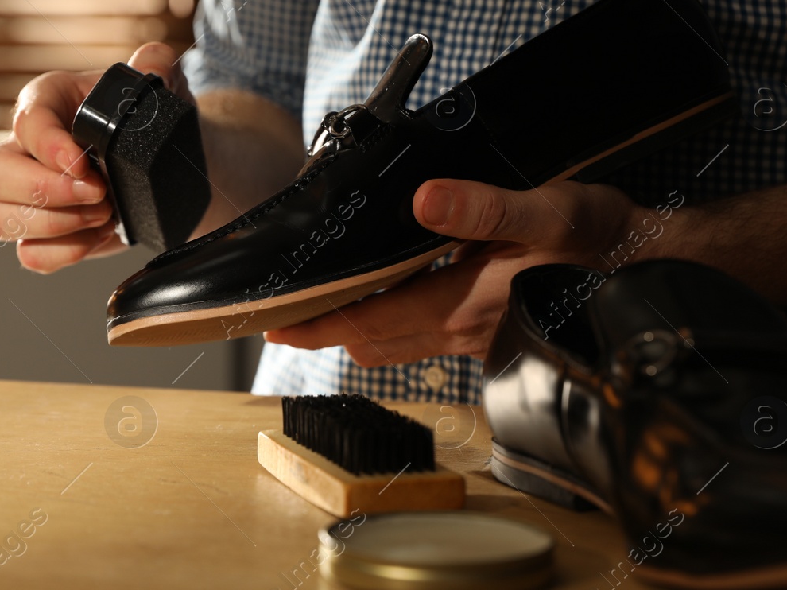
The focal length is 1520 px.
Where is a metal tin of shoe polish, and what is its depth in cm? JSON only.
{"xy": [438, 554], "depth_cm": 48.6}
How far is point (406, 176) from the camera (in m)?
0.68
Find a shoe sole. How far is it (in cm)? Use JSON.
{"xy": [389, 276], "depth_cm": 67.6}
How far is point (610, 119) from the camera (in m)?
0.70
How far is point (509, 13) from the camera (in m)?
0.79
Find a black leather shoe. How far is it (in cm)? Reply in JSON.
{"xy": [459, 137], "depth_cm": 68.8}
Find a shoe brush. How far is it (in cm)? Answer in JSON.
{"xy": [358, 456], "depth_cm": 55.1}
